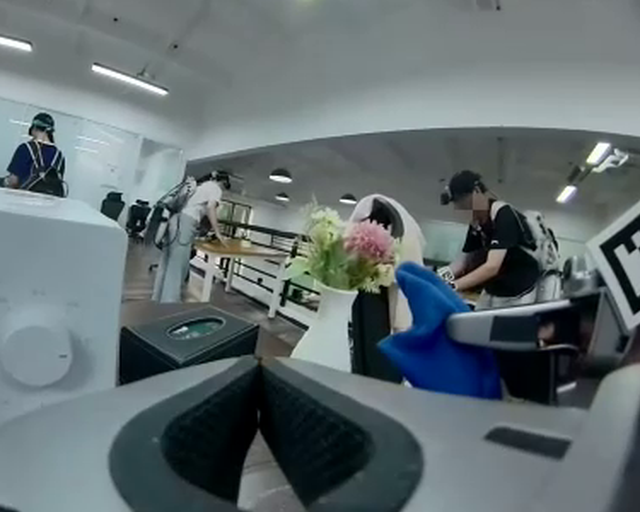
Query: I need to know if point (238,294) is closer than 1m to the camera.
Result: No
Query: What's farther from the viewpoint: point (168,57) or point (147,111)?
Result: point (147,111)
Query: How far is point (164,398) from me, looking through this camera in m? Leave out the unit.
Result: 0.07
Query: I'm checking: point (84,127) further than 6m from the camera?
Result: No
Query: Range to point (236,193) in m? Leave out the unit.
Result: 5.38
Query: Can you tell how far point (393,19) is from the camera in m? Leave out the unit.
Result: 2.27
